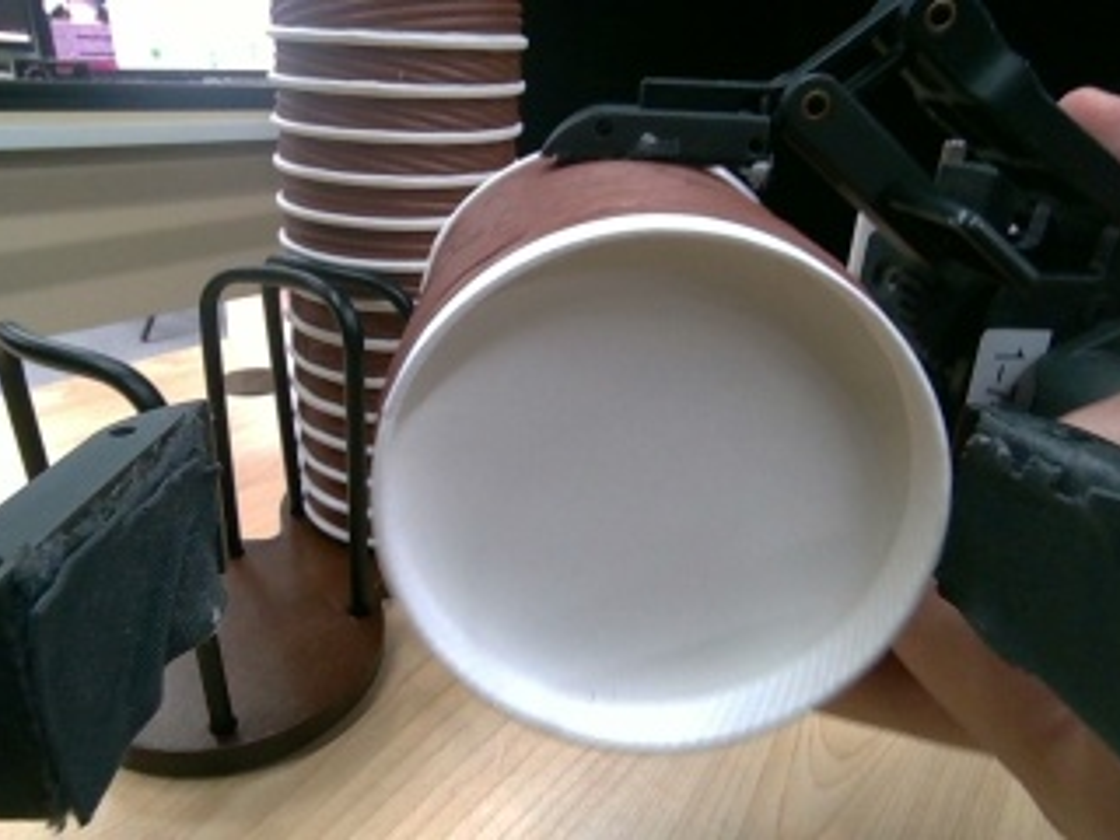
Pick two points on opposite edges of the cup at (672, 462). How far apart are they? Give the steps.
Actual size ~ 6.4 cm
Endpoints: (383, 407), (946, 514)
Size in the image = sqrt((946 - 383)**2 + (514 - 407)**2) = 573 px
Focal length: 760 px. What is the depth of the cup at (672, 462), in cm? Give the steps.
Distance = focal length * actual size / size in the image = 760 * 6.4 / 573 = 8.5 cm
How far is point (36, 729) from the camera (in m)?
0.062
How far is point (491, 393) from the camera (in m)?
0.085
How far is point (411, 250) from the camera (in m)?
0.254
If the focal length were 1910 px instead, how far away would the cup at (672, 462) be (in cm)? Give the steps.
Distance = focal length * actual size / size in the image = 1910 * 6.4 / 573 = 21.3 cm
